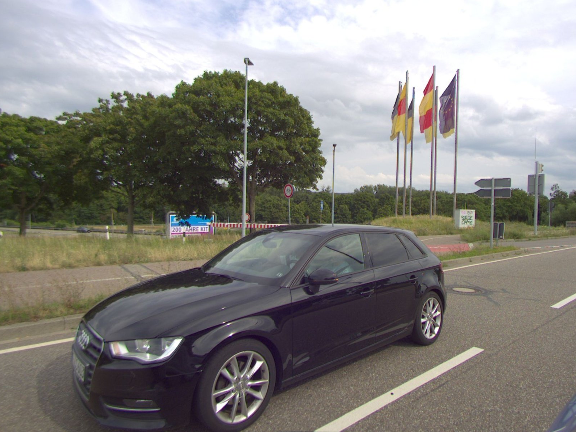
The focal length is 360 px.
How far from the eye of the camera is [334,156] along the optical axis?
25.0m

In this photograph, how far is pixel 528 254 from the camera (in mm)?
13923

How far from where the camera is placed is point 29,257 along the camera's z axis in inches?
329

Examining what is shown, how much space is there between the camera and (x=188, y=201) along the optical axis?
3555cm

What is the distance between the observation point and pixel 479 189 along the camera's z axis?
16194 mm

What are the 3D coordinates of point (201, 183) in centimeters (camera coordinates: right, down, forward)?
(-756, -277, 3187)

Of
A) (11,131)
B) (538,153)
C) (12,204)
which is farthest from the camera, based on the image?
(12,204)

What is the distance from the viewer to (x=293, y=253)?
4.71m

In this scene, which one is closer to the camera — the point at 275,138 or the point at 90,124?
the point at 275,138

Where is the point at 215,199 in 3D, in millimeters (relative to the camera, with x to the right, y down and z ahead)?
(-6592, -1399, 32871)

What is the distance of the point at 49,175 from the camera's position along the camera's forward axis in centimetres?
3364

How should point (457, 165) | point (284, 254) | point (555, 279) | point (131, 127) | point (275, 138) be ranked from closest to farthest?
1. point (284, 254)
2. point (555, 279)
3. point (275, 138)
4. point (131, 127)
5. point (457, 165)

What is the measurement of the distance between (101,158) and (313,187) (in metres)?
18.0

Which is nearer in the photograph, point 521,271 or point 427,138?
point 521,271

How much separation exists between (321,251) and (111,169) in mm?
27891

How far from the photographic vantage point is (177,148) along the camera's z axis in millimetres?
28244

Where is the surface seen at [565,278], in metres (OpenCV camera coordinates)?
(6.85, 1.48, 8.56)

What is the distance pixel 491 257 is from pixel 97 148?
27114 mm

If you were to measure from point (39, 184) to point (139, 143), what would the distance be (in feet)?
66.4

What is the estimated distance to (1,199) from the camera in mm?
35704

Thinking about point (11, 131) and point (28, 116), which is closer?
point (11, 131)

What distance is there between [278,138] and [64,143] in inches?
737

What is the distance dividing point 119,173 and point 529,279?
90.5 feet
